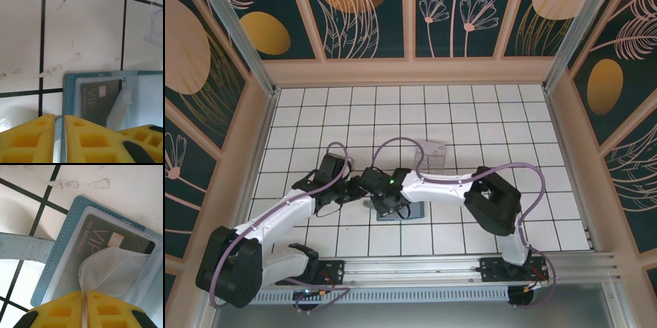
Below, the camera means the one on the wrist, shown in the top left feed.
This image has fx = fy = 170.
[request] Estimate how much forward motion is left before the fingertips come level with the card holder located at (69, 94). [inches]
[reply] 2.4 inches
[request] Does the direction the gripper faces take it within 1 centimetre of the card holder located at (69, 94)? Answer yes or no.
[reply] No
